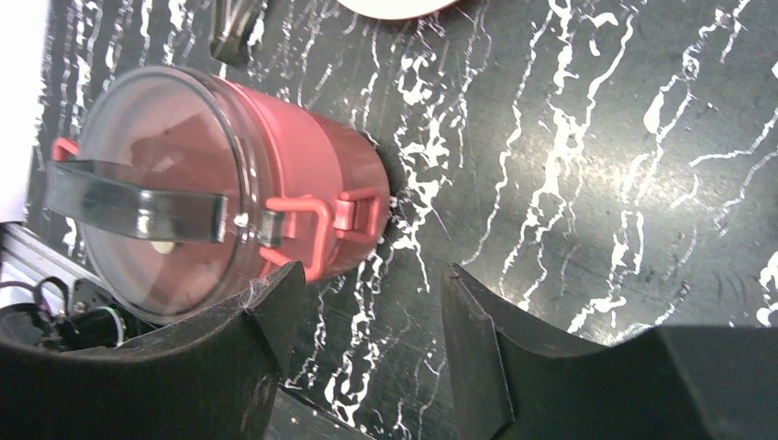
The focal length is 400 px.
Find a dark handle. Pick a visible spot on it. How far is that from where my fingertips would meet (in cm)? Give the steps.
Where the fingertips would meet: at (368, 271), depth: about 14.9 cm
Dark handle: at (141, 213), depth: about 17.8 cm
Ahead = object depth - fingertip depth = 17.8 - 14.9 = 2.9 cm
Right of the fingertips: about -10.4 cm
Down from the fingertips: about -2.3 cm
Straight-line distance = sqrt(ahead^2 + right^2 + down^2) = sqrt(2.9^2 + (-10.4)^2 + (-2.3)^2) = 11.0 cm
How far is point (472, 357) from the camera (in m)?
0.092
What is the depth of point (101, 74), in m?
0.516
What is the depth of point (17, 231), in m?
0.618
